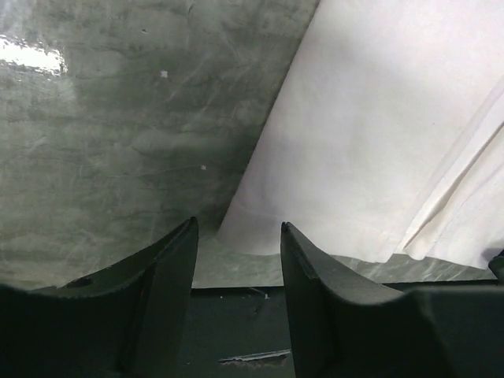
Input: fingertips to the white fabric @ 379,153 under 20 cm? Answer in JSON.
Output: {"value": true}
